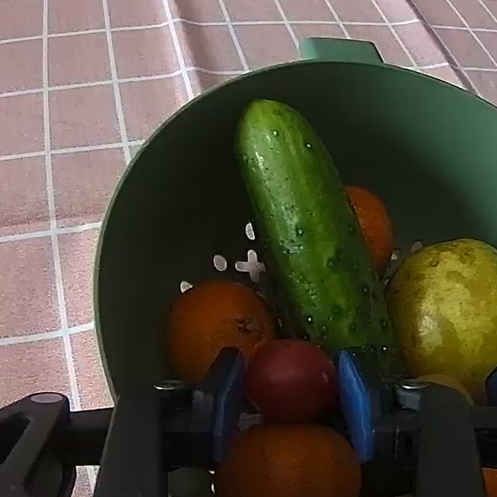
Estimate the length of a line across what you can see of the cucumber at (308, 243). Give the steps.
Actual size ≈ 3.3 cm
Opposite edges: (264, 256), (360, 229)
Size in pixels = √((360 − 264)² + (256 − 229)²) = 100 px
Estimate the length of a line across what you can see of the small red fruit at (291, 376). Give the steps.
Actual size ≈ 2.6 cm
Opposite edges: (291, 338), (291, 424)
Size in pixels = 424 − 338 = 86 px
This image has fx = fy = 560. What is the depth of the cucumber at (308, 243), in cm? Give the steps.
Depth = focal length × actual size ÷ size in pixels = 560 × 3.3 ÷ 100 = 18.5 cm
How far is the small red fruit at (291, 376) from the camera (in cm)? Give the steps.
Depth = focal length × actual size ÷ size in pixels = 560 × 2.6 ÷ 86 = 16.9 cm
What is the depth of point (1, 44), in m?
0.281
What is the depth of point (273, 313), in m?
0.200
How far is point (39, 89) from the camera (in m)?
0.269
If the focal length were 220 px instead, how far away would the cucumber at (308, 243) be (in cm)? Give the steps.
Depth = focal length × actual size ÷ size in pixels = 220 × 3.3 ÷ 100 = 7.3 cm
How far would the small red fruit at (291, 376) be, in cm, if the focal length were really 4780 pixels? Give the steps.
Depth = focal length × actual size ÷ size in pixels = 4780 × 2.6 ÷ 86 = 144.5 cm
